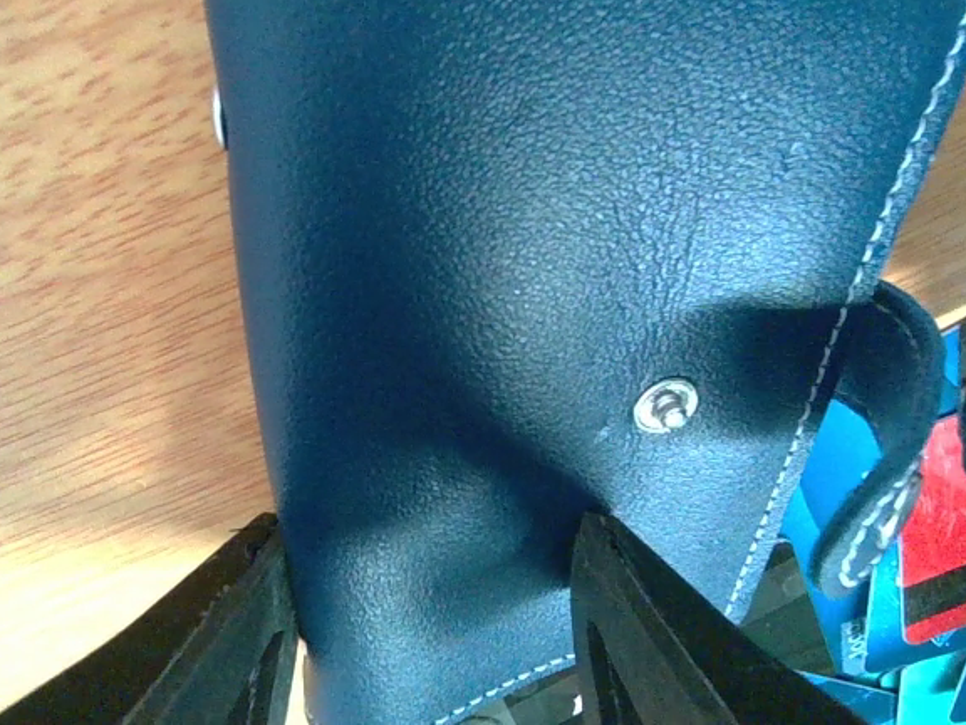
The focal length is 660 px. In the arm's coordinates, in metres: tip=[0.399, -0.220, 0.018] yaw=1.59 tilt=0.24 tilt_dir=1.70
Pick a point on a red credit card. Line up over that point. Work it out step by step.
Red credit card: at (938, 532)
Where the gripper would land: (436, 550)
Gap right in the image ≈ 0.102 m
Gap up in the image ≈ -0.021 m (measured in the arm's xy plane; from this camera angle, the point appears above the landing spot)
Image right, in the arm's axes = (cos(yaw), sin(yaw)) = (cos(1.59), sin(1.59)) = (-0.019, 1.000)
Image up, in the arm's axes = (-sin(yaw), cos(yaw)) = (-1.000, -0.019)
Move = gap right * image right + gap up * image up = 0.102 * (-0.019, 1.000) + (-0.021) * (-1.000, -0.019) = (0.019, 0.102) m
Goal = tip + move = (0.399, -0.220) + (0.019, 0.102) = (0.418, -0.118) m
Length of the move = sqrt(0.019^2 + 0.102^2) = 0.104 m
Already lined up (within 0.02 m)? 0.104 >= 0.02, so no
